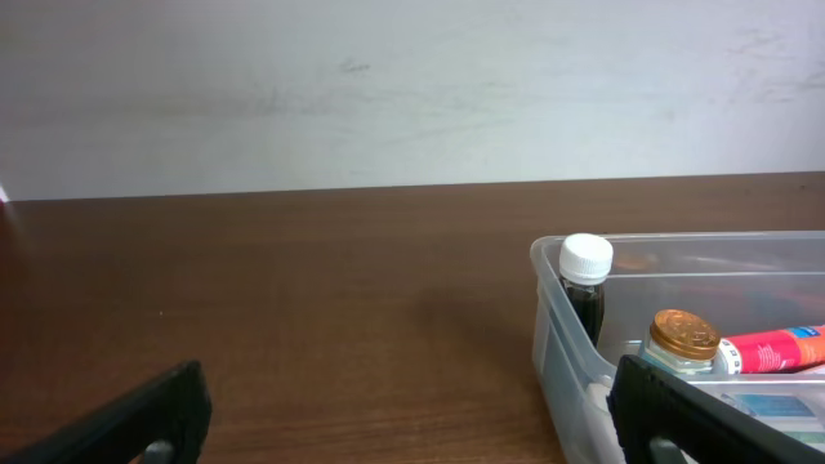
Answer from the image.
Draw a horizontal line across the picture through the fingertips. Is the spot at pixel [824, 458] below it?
yes

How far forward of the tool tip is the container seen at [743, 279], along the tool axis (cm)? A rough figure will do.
19

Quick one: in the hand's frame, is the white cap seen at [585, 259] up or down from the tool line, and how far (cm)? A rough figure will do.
down by 5

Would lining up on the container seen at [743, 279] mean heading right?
yes

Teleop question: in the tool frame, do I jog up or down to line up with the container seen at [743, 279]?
down

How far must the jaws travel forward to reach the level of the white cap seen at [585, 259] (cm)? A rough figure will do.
15

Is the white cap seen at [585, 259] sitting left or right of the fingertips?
right

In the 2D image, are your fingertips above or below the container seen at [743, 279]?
below

